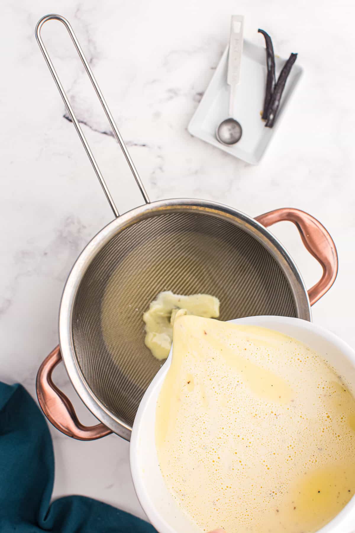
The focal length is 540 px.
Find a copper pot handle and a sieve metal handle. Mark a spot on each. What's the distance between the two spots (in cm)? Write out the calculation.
Copper pot handle: pixel (312, 243), depth ≈ 44.0 cm
Sieve metal handle: pixel (102, 102), depth ≈ 41.3 cm
Gap across the image ≈ 20.0 cm
Depth gap = 44.0 - 41.3 = 2.7 cm
Distance = √(gap across the image² + depth gap²) = √(20.0² + 2.7²) = 20.2 cm
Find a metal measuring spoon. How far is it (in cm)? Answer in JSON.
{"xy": [232, 80], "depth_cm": 47.8}
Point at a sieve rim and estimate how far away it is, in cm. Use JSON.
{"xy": [128, 221], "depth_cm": 41.3}
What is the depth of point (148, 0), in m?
0.500
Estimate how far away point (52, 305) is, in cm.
50.5
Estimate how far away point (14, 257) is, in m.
0.504
